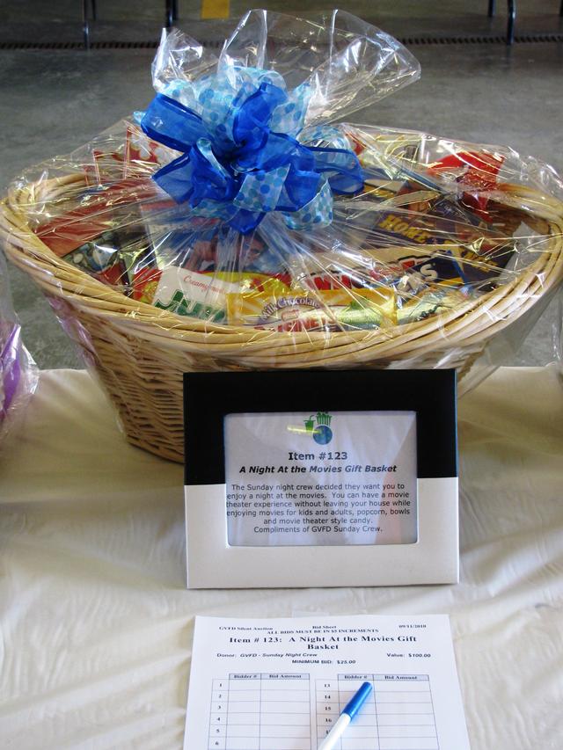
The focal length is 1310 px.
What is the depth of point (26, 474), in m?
1.32
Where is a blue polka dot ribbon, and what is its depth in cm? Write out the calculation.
Position in the image: (250, 150)
Endpoints: (146, 112), (357, 191)
Apparent span = sqrt((357 - 146)^2 + (191 - 112)^2) = 225 px
Physical span: about 20.8 cm
Depth = focal length * physical span / apparent span = 1310 * 20.8 / 225 = 121.1 cm
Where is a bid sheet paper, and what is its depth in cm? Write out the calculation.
Position in the image: (321, 683)
Endpoints: (189, 686), (458, 686)
Apparent span = 458 - 189 = 269 px
Physical span: about 22.2 cm
Depth = focal length * physical span / apparent span = 1310 * 22.2 / 269 = 108.1 cm
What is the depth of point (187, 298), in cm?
118.0
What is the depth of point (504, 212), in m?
1.34
